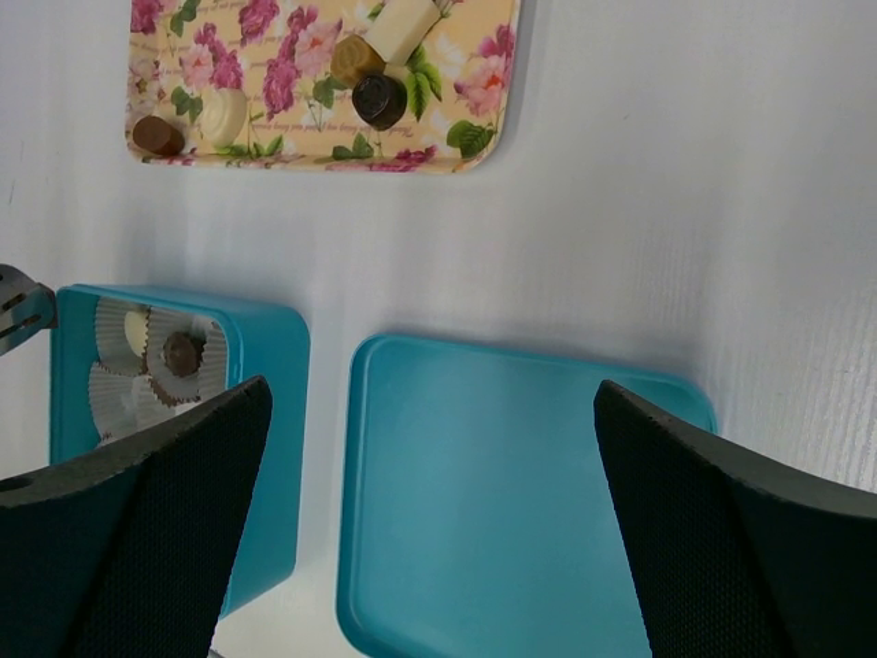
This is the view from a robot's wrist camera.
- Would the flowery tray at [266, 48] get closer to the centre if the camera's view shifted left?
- yes
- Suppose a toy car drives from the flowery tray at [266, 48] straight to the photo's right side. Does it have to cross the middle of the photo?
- yes
